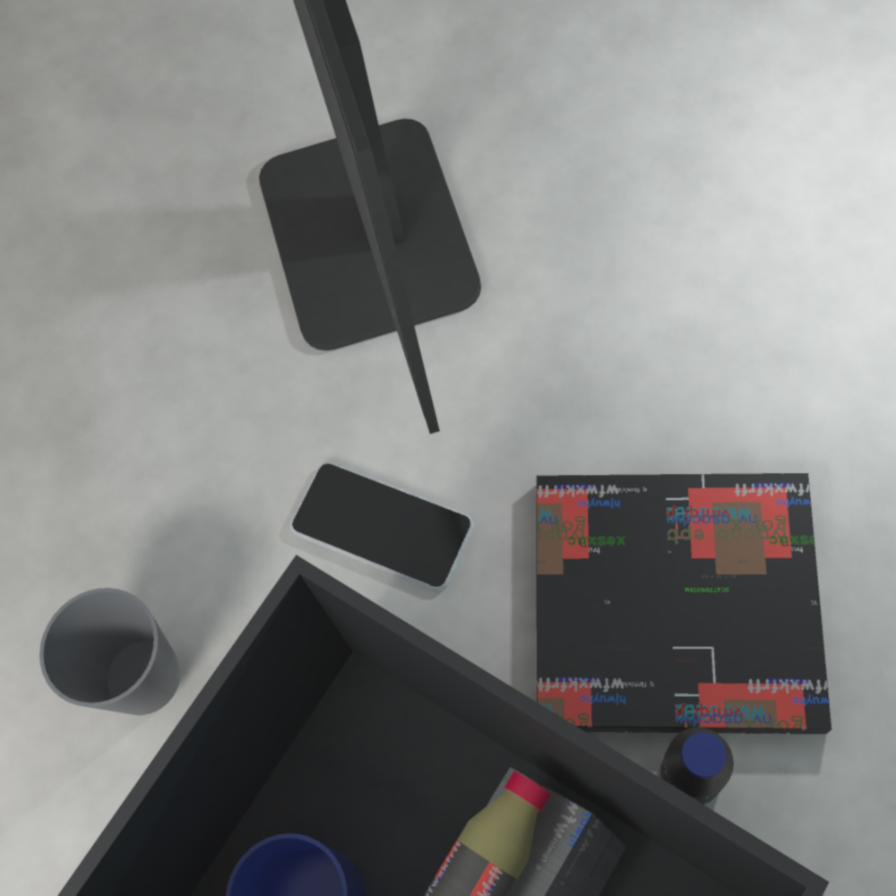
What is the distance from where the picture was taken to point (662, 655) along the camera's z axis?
968 mm

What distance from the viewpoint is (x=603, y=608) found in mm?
987

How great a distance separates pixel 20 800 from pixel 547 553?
0.47 m

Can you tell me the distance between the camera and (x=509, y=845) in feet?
2.69

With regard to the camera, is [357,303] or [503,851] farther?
[357,303]

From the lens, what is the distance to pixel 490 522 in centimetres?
104.7

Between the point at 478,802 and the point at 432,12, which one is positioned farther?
the point at 432,12

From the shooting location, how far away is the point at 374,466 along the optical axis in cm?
107.7

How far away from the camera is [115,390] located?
112.9 cm

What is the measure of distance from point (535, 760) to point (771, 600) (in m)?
0.23

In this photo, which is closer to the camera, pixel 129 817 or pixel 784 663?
pixel 129 817

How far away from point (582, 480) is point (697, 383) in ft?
0.47

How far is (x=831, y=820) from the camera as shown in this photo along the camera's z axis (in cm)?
93.2

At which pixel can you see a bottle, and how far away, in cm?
(698, 763), 85.7 cm

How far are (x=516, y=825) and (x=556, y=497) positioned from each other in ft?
0.96

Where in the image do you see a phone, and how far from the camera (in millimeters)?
(383, 526), 1046 millimeters

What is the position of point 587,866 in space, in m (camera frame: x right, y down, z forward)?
(0.097, 0.293, 0.870)

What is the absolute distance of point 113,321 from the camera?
1.16 meters

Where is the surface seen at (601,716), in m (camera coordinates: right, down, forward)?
(0.118, 0.206, 0.954)
